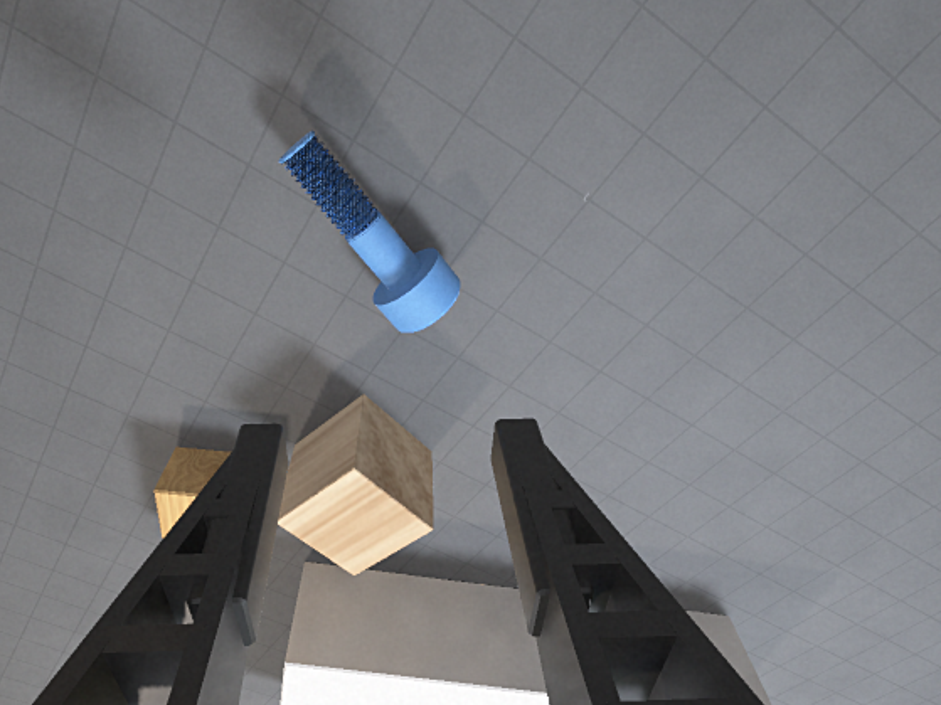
How far is it, along the gripper's heading, from the fingertips to the cube at column 359, row 488?
Answer:
Along the gripper's pointing direction, the cube at column 359, row 488 lies ahead of the fingertips by 34 mm.
Is the separation between the box at column 426, row 658 and the tool tip below 70 mm?
Answer:
No
Is the bolt at column 376, row 241 positioned less than 27 mm from the arm's fingertips?
Answer:
No
Could you estimate how far point column 472, row 137 is from the fingertips of the gripper?
Answer:
Straight-line range from the fingertips to point column 472, row 137: 84 mm.
tool tip to point column 615, row 512, distance please
Answer:
Measured at the fingertips, my distance to point column 615, row 512 is 146 mm.
